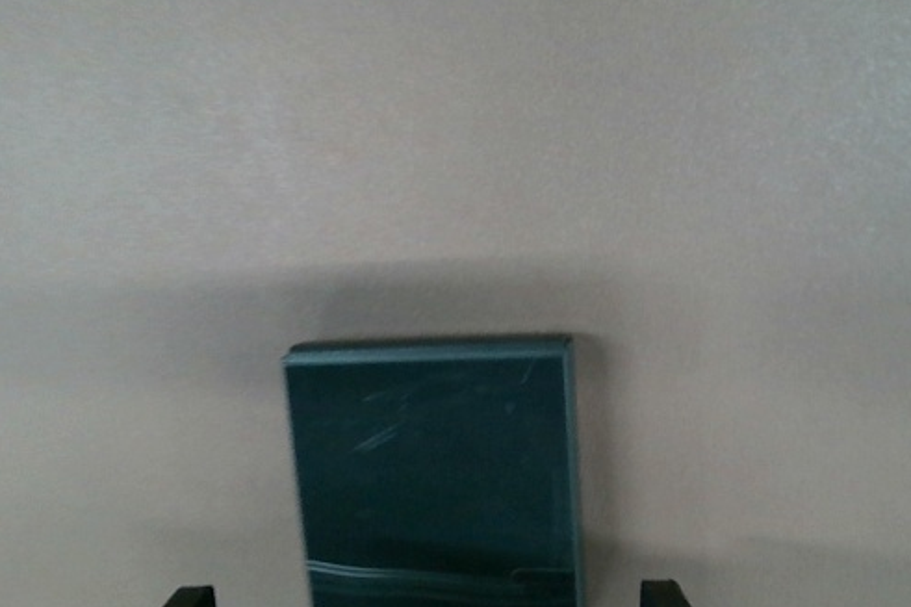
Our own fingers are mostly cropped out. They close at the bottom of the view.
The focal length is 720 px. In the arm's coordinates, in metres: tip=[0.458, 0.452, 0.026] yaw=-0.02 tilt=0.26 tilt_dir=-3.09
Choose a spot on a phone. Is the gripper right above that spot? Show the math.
Phone: at (435, 498)
Spot straight below the gripper: (441, 579)
Error right in the image: about -0.001 m
Error up in the image: about 0.020 m
Image right, in the arm's axes = (cos(yaw), sin(yaw)) = (cos(-0.02), sin(-0.02)) = (1.000, -0.020)
Image up, in the arm's axes = (-sin(yaw), cos(yaw)) = (0.020, 1.000)
Move = error right * image right + error up * image up = -0.001 * (1.000, -0.020) + 0.020 * (0.020, 1.000) = (-0.001, 0.020) m
Goal = tip + move = (0.458, 0.452) + (-0.001, 0.020) = (0.457, 0.472) m
Distance to move = sqrt((-0.001)^2 + 0.020^2) = 0.02002 m
Lined up (within 0.02 m)? 0.02002 >= 0.02, so no
